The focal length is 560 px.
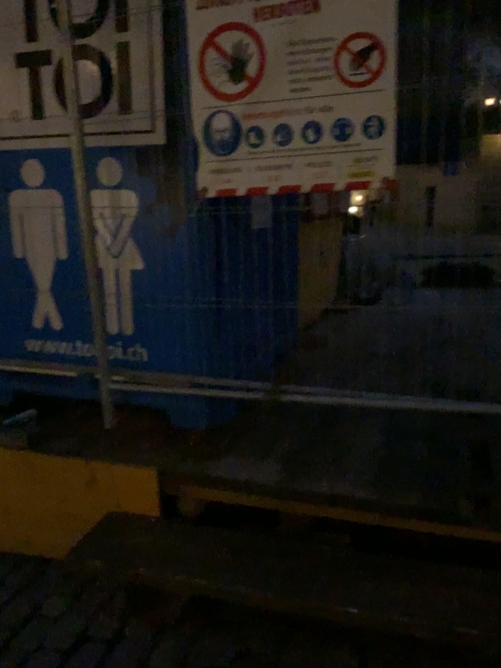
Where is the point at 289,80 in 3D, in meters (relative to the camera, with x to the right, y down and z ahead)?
(0.11, -0.70, 1.59)

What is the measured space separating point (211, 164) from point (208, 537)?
1.21 m

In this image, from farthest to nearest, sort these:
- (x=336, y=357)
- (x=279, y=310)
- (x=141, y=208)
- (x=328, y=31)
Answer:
1. (x=336, y=357)
2. (x=279, y=310)
3. (x=141, y=208)
4. (x=328, y=31)

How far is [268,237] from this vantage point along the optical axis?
2.67m

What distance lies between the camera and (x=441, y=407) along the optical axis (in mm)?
1700

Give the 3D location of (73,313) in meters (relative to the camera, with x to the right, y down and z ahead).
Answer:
(-0.67, -0.05, 2.11)

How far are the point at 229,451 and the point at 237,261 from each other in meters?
0.72

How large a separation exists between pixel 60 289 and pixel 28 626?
1.17 metres

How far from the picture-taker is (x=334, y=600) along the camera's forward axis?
1533mm

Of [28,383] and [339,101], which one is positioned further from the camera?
[28,383]

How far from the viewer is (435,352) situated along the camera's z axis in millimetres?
3234

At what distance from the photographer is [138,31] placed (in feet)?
5.90

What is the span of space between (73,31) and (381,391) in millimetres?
2035

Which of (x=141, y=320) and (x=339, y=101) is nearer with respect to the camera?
(x=339, y=101)

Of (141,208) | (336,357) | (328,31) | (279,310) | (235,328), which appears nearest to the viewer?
(328,31)

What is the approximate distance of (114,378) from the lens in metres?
2.06

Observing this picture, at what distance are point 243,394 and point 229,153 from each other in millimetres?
791

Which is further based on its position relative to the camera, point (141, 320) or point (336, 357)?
point (336, 357)

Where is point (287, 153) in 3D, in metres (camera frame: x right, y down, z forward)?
(0.11, -0.51, 1.64)

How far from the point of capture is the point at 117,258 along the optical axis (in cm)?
200

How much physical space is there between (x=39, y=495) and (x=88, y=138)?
1.35 meters

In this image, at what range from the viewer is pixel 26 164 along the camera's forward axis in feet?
6.68

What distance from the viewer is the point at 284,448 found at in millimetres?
2088
